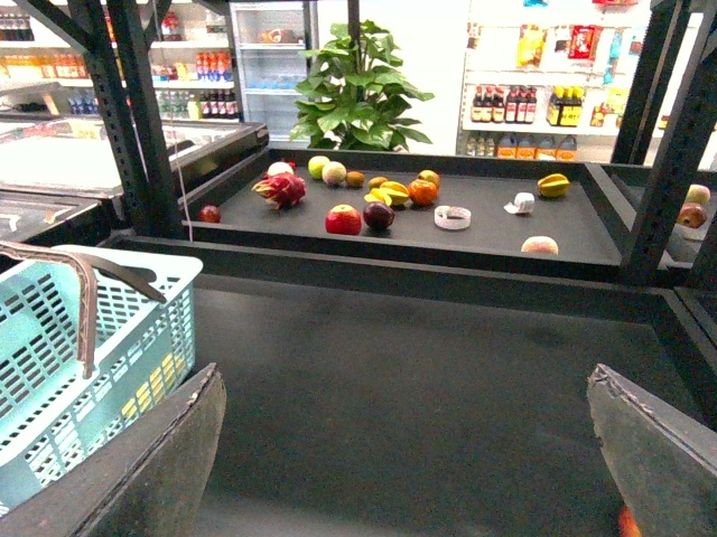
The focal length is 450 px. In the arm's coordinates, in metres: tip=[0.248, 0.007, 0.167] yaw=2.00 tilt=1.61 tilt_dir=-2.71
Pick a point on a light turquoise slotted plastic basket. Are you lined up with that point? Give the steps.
Light turquoise slotted plastic basket: at (61, 414)
Spot straight below the gripper: below the image
Gap right in the image ≈ -0.295 m
Gap up in the image ≈ 0.225 m
Image right, in the arm's axes = (cos(yaw), sin(yaw)) = (cos(2.00), sin(2.00)) = (-0.416, 0.909)
Image up, in the arm's axes = (-sin(yaw), cos(yaw)) = (-0.909, -0.416)
Move = gap right × image right + gap up × image up = -0.295 × (-0.416, 0.909) + 0.225 × (-0.909, -0.416) = (-0.082, -0.362) m
New position = tip + move = (0.248, 0.007) + (-0.082, -0.362) = (0.166, -0.355) m
Length of the move = √((-0.082)² + (-0.362)²) = 0.371 m
Lined up (within 0.02 m)? 0.371 ≥ 0.02, so no
